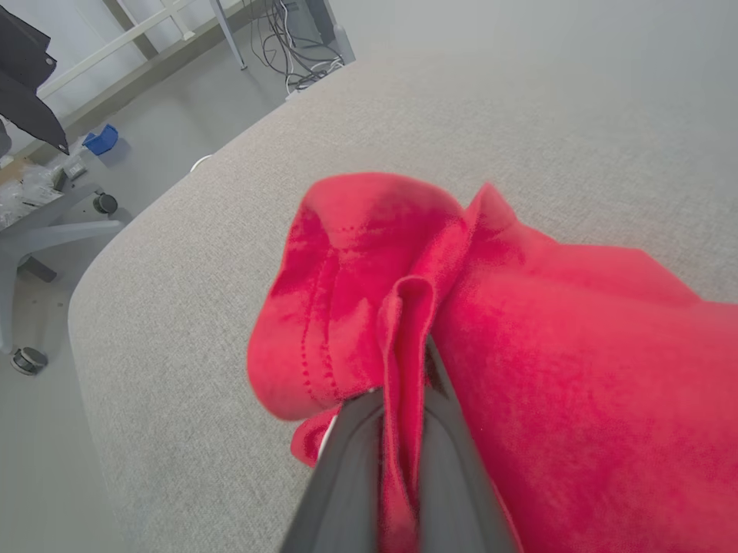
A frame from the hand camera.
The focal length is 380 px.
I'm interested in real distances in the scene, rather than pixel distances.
dist the spot at pixel column 619, row 183 to the spot at pixel column 713, row 152?
Answer:
5.4 cm
What's the camera's distance to the spot at pixel column 153, row 98?
Answer:
186.3 cm
At what distance from the camera does the spot at pixel column 590, row 84 appear?
Answer:
29.9 cm
What is the depth value of the spot at pixel column 566, row 232?
Answer:
20.4 cm
Range to the spot at pixel column 723, row 211?
Answer:
17.4 cm
is the spot at pixel column 693, row 93 nearer to camera compared to the spot at pixel column 713, row 152
Answer:
no
